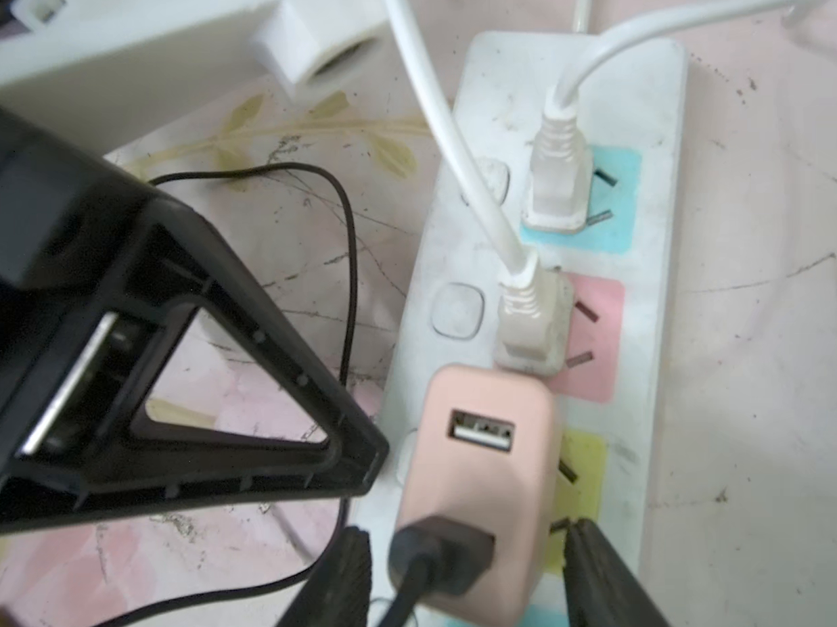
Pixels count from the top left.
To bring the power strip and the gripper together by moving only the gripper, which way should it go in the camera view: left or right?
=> right
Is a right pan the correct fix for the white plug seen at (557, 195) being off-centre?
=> yes
